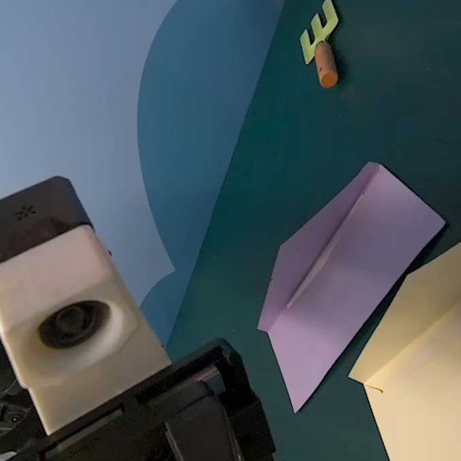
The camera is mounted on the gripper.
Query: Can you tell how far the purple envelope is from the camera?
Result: Roughly 17.8 inches from the viewpoint.
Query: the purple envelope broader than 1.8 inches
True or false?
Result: True
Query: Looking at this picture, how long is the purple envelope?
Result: Around 8.3 inches long.
